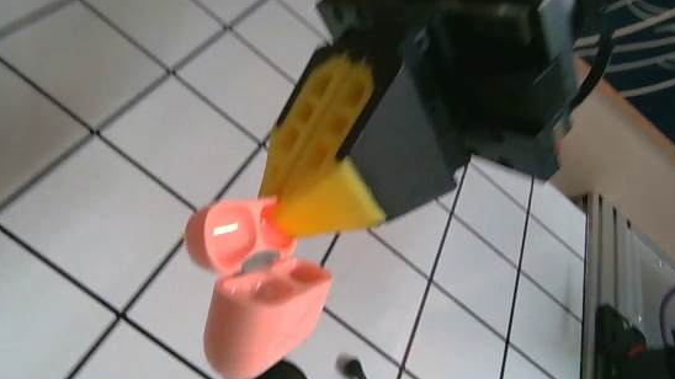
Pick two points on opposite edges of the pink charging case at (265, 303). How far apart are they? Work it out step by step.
Actual span ≈ 5.2 cm
Edges: (248, 201), (276, 361)
Span in pixels = √((276 - 248)² + (361 - 201)²) = 162 px
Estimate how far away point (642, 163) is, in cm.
65.8
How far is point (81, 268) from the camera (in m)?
0.309
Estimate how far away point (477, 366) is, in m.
0.434
